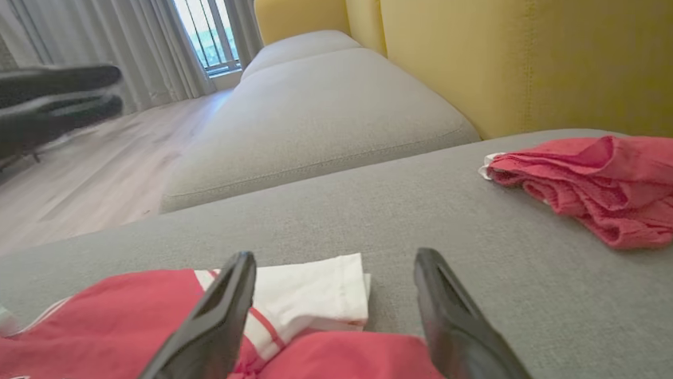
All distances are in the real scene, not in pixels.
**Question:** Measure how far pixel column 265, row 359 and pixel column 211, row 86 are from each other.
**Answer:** 147.8 in

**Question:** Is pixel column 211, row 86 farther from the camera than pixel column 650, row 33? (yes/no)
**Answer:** yes

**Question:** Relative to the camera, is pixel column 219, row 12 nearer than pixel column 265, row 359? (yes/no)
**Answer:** no

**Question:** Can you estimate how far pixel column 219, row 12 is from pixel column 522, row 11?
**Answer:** 138.4 in

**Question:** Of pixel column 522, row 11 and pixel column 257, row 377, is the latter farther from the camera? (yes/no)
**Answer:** no

